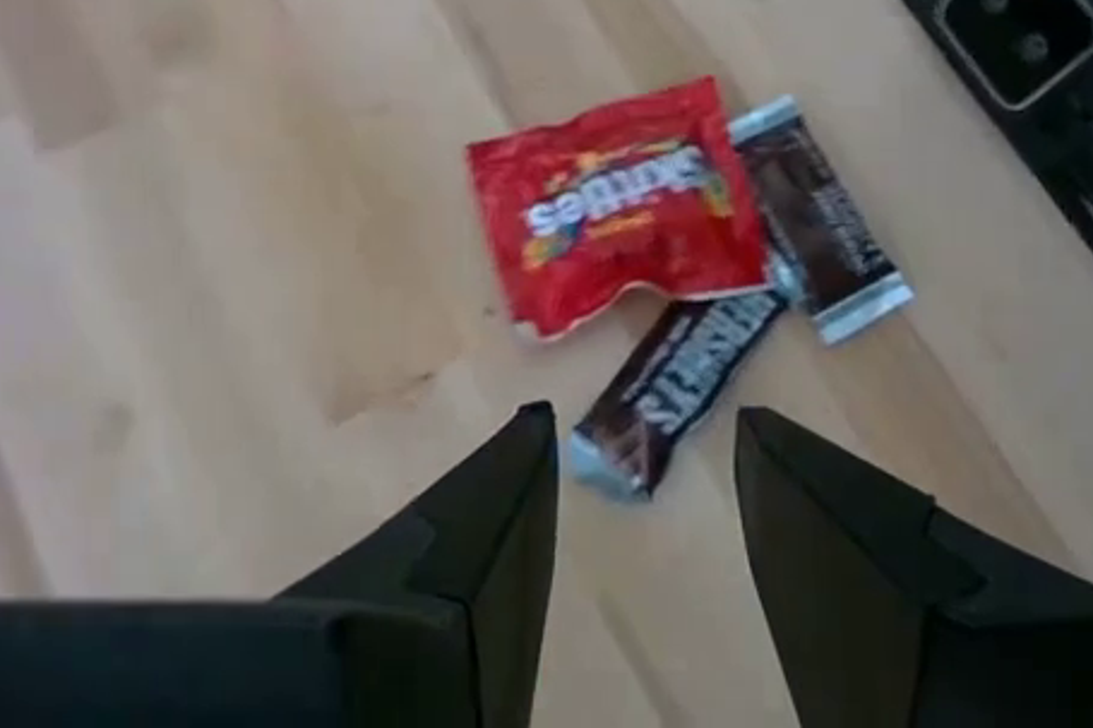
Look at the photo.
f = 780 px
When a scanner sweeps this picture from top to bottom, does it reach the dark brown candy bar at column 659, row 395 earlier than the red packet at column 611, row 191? no
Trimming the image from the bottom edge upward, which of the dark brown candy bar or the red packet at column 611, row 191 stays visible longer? the red packet
